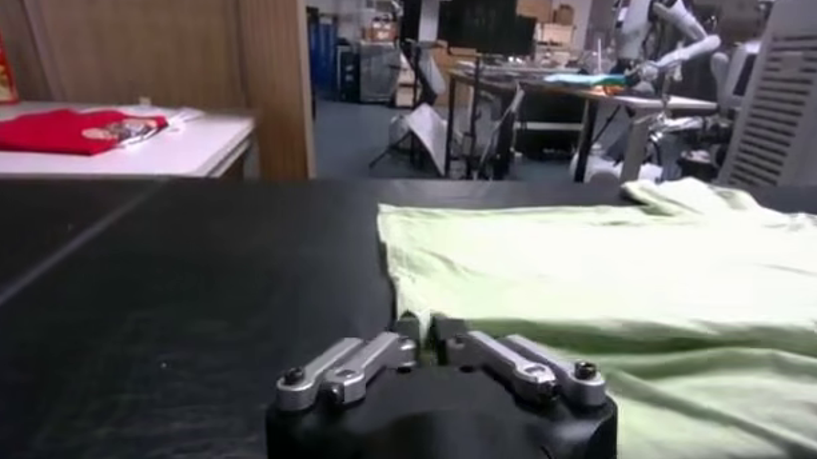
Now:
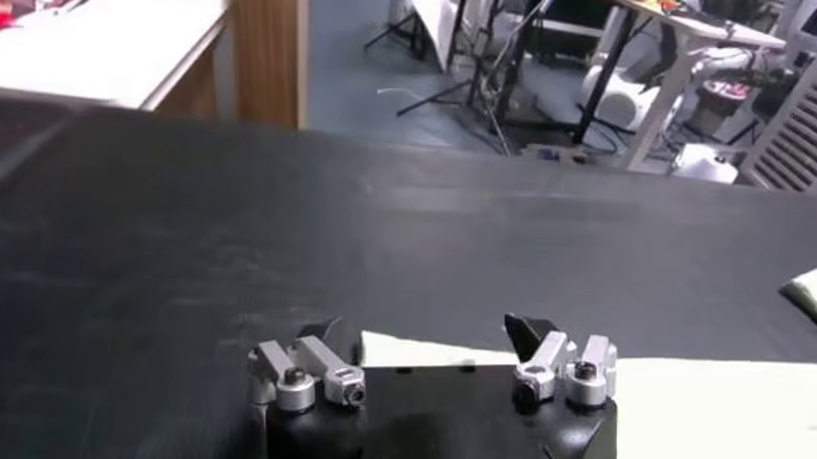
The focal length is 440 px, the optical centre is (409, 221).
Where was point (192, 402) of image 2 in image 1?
[248, 282]
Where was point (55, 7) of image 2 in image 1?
[142, 134]
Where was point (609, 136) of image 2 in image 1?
hidden
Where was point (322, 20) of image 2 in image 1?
[331, 149]
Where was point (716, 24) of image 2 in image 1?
[653, 98]
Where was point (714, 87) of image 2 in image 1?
[692, 156]
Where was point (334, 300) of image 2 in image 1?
[328, 246]
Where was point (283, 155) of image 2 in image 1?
[296, 191]
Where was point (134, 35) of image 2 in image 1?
[192, 146]
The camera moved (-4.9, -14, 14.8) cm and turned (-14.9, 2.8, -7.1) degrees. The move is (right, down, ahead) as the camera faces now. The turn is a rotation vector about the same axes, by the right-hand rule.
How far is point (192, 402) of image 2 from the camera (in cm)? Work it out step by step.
Same point in image 1: (248, 282)
Lens distortion: small
Corrected for the turn = (248, 282) rotated by (14.9, -2.8, 7.1) degrees = (223, 145)
Shift in y = 145 − 402 = -257 px
Pixels from centre = 145 − 221 = -76 px
Depth = (focal length × move down − pixels from centre × move ahead) / shift = (440 × (-14) − (-76) × 14.8) / (-257) = (-6160 − (-1124.8)) / (-257) = -5035.2 / (-257) = 19.6 cm
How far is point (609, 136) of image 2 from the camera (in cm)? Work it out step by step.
Same point in image 1: hidden, so can't triangulate
Depth by eye ≈ 251.6 cm
